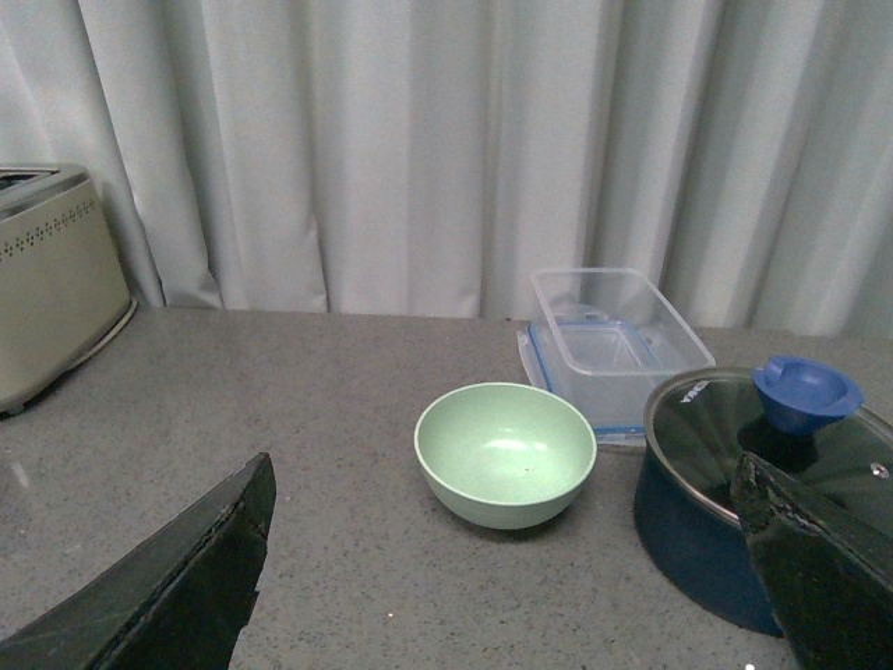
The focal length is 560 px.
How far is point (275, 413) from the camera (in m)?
0.537
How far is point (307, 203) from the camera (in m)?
0.642
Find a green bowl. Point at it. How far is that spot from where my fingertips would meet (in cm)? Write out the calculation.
Where the fingertips would meet: at (490, 466), depth ≈ 10.0 cm
Green bowl: at (504, 450), depth ≈ 47.5 cm
Ahead = object depth − fingertip depth = 47.5 − 10.0 = 37.5 cm
Right of the fingertips ≈ 4.1 cm
Down from the fingertips ≈ 7.0 cm
Straight-line distance = √(ahead² + right² + down²) = √(37.5² + 4.1² + 7.0²) = 38.4 cm
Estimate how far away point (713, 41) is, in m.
0.542
